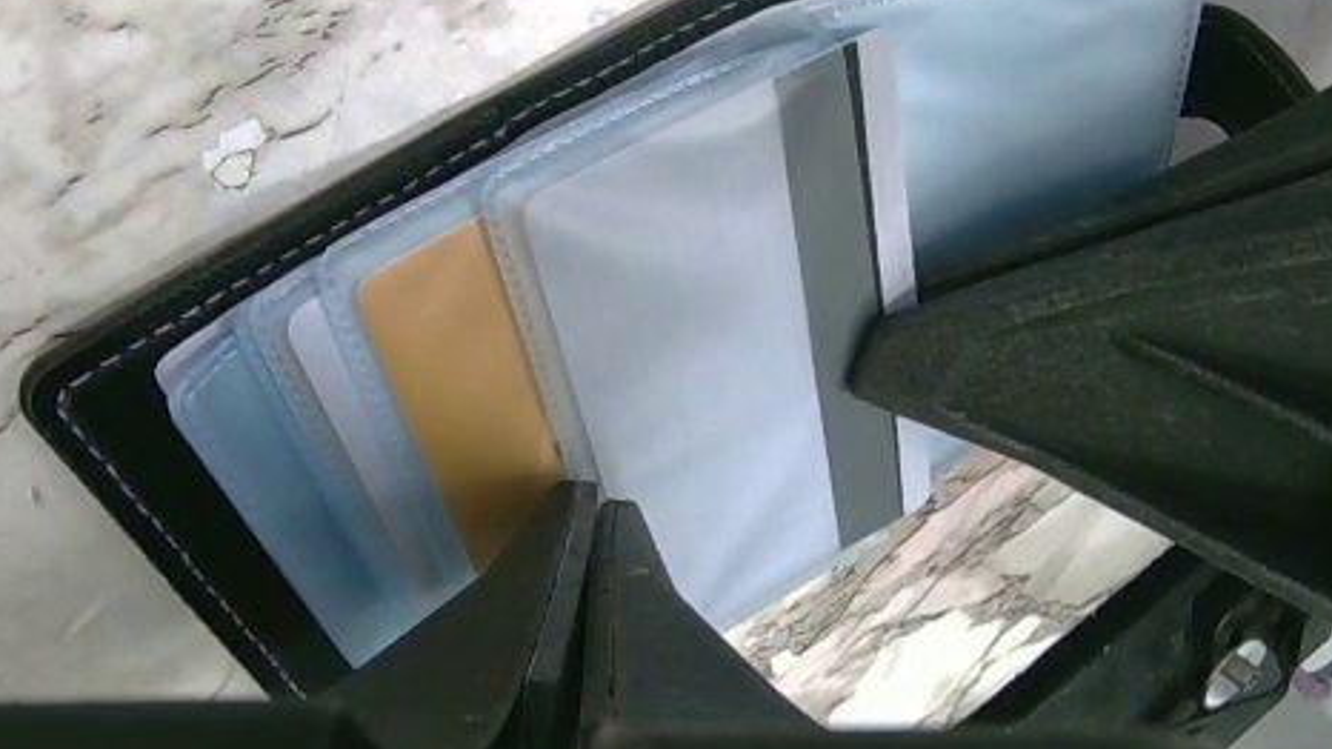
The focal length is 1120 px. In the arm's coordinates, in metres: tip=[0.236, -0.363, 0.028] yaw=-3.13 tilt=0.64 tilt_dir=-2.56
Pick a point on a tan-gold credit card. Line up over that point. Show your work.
Tan-gold credit card: pixel (438, 313)
Where the gripper would land: (539, 476)
Offset right in the image ≈ -0.016 m
Offset up in the image ≈ 0.034 m
Image right, in the arm's axes = (cos(yaw), sin(yaw)) = (cos(-3.13), sin(-3.13)) = (-1.000, -0.012)
Image up, in the arm's axes = (-sin(yaw), cos(yaw)) = (0.012, -1.000)
Move = offset right * image right + offset up * image up = -0.016 * (-1.000, -0.012) + 0.034 * (0.012, -1.000) = (0.016, -0.034) m
New position = tip + move = (0.236, -0.363) + (0.016, -0.034) = (0.252, -0.397) m
Length of the move = sqrt(0.016^2 + (-0.034)^2) = 0.038 m
Lined up before the move (within 0.02 m)? 0.038 >= 0.02, so no
